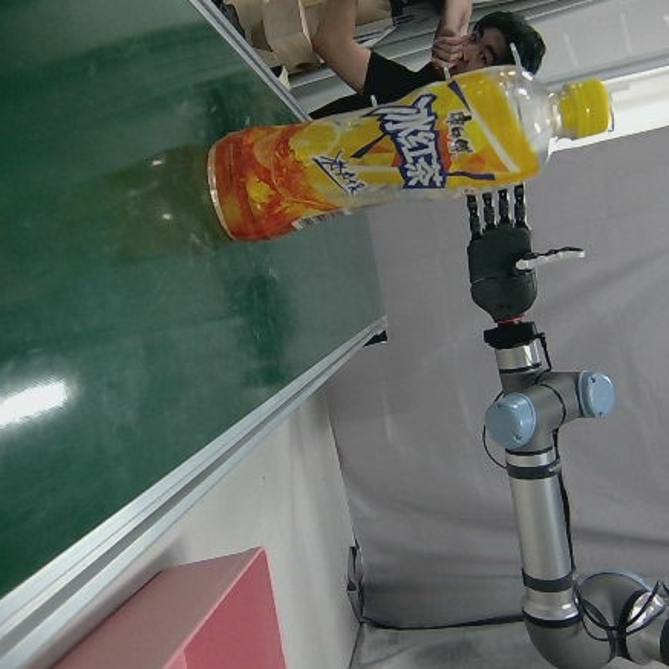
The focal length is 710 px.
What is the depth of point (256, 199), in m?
0.41
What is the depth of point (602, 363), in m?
1.49
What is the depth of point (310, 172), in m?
0.40
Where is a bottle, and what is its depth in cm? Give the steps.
Pixel: (475, 133)
Opposite edges: (398, 99), (422, 197)
Span in pixels = sqrt((422 - 398)^2 + (197 - 99)^2) = 101 px
Real span: about 5.5 cm
Distance = focal length * real span / span in pixels = 710 * 5.5 / 101 = 38.7 cm
